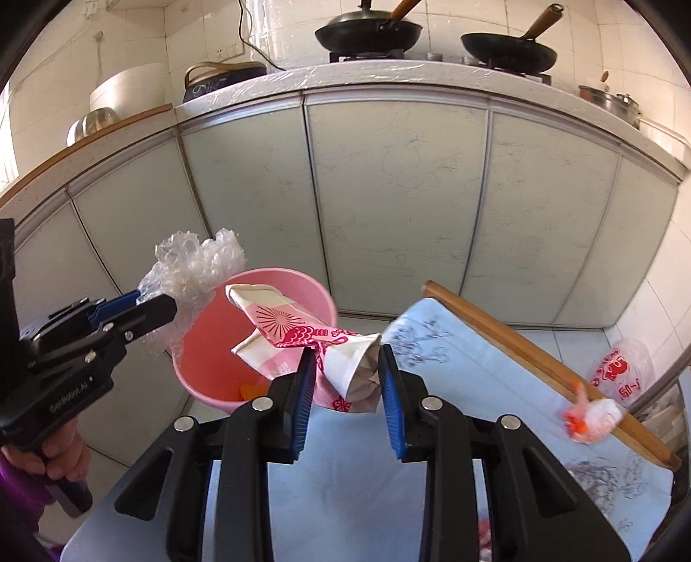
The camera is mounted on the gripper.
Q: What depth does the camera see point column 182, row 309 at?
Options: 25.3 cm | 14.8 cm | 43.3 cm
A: 14.8 cm
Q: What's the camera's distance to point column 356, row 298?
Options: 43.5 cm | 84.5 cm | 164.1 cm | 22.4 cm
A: 84.5 cm
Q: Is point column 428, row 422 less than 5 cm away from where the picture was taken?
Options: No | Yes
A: No
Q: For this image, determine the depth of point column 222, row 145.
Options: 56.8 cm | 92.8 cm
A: 56.8 cm
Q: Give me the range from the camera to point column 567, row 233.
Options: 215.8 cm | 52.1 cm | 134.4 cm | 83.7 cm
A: 52.1 cm
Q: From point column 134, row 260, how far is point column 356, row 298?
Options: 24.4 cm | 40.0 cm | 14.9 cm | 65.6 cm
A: 65.6 cm
